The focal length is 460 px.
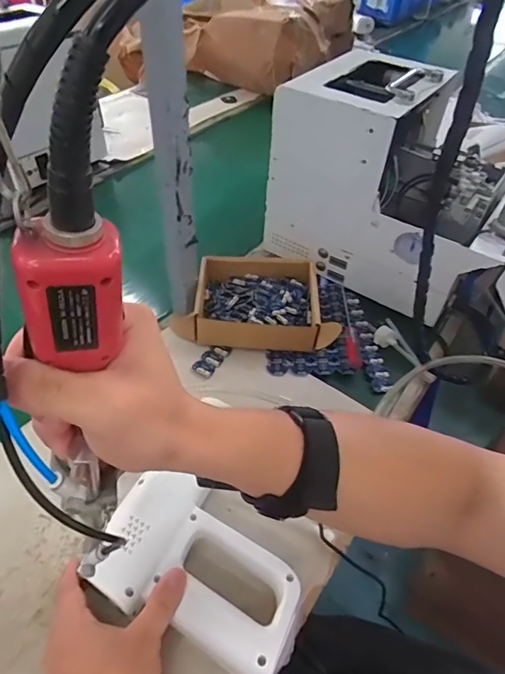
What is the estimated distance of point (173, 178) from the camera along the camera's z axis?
1.679 ft

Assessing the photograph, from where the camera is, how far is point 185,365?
599 millimetres

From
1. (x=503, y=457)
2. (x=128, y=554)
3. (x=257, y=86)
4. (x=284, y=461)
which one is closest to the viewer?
(x=284, y=461)

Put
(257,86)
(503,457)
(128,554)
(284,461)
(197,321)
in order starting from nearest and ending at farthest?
(284,461) < (503,457) < (128,554) < (197,321) < (257,86)

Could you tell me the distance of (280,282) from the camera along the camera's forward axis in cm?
69.1

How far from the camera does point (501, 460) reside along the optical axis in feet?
1.11

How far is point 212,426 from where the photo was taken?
0.26 m

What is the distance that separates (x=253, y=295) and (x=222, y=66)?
0.96m

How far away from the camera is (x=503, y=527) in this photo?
321 millimetres

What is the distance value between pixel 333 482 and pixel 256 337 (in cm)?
34.0

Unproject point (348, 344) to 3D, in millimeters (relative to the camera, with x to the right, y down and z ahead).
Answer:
(130, 9, 635)

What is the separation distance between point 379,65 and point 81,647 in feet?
2.55

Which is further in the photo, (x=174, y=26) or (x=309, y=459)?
(x=174, y=26)

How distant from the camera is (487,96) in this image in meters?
1.45

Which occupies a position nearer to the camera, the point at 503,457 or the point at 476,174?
the point at 503,457

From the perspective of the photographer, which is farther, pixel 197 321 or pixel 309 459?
pixel 197 321

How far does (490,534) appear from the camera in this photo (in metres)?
0.32

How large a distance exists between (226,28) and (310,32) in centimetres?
22.9

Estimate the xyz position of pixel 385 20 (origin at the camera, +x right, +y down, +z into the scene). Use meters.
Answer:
(0.562, -1.336, 1.913)

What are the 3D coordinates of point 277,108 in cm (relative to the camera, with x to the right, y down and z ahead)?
(3.2, -30.2, 59.8)

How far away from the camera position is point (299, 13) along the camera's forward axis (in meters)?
1.19

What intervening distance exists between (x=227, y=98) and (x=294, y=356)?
969 mm

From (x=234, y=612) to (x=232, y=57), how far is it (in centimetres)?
132.1
